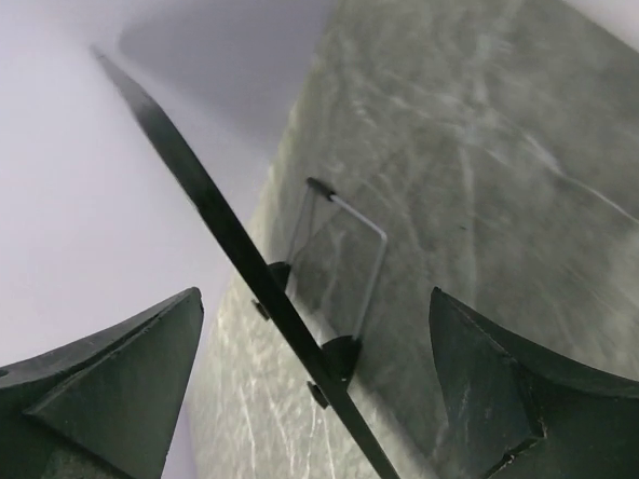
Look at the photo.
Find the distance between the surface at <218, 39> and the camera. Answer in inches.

17 inches.

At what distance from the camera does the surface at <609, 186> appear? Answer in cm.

19 centimeters.

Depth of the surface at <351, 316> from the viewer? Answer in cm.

38 centimeters.

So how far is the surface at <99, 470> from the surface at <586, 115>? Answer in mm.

230 millimeters.

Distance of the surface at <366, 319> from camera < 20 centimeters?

No.

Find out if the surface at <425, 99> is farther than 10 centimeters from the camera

Yes.

